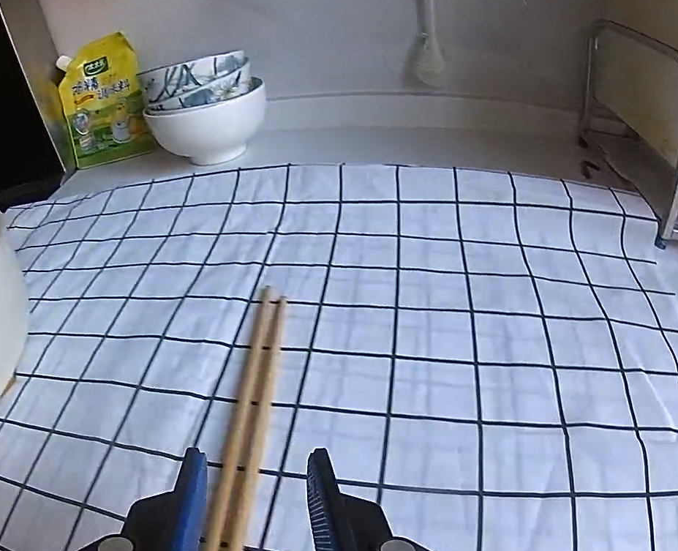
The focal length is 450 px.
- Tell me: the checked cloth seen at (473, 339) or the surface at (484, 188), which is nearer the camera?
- The checked cloth seen at (473, 339).
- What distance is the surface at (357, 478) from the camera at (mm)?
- 188 millimeters.
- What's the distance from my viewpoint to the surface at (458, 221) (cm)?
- 34 centimeters.
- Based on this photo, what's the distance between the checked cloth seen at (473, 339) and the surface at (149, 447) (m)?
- 0.19 meters.
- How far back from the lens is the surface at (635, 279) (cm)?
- 29 centimeters.
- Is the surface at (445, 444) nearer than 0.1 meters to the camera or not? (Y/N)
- N.
